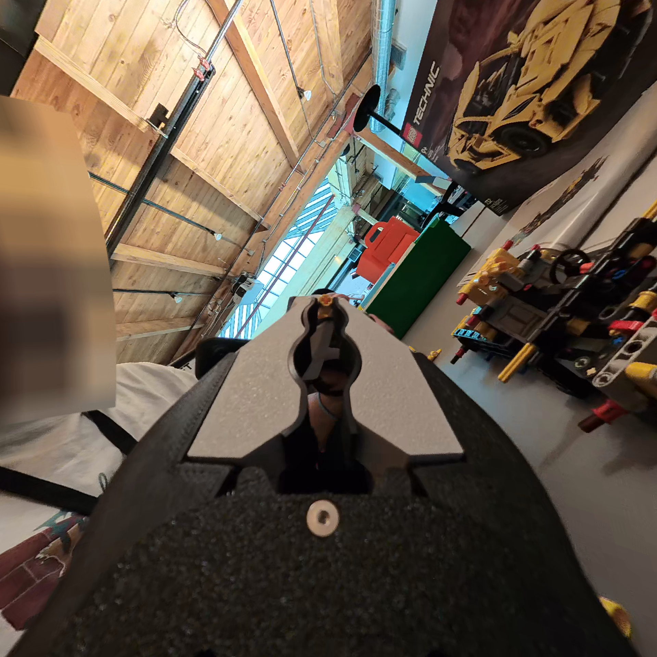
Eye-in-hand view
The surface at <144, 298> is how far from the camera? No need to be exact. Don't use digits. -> four hundred seventeen centimetres
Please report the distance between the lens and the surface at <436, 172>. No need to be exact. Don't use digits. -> four hundred seventy-four centimetres
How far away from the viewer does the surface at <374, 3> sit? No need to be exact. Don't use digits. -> three hundred thirty-seven centimetres
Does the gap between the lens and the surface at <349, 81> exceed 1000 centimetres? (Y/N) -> N
